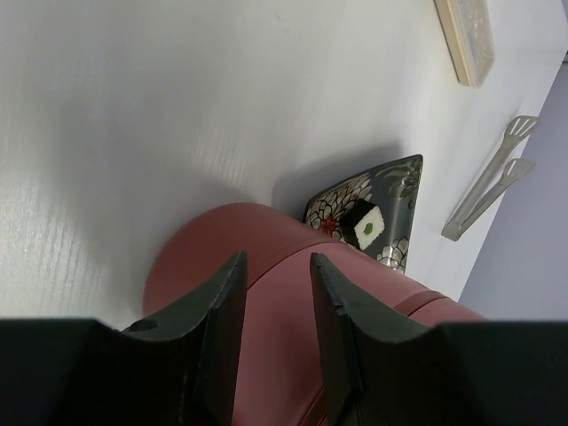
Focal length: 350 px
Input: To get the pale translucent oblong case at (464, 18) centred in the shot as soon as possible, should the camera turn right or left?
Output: right
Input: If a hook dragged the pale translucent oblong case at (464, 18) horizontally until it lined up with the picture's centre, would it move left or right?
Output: left
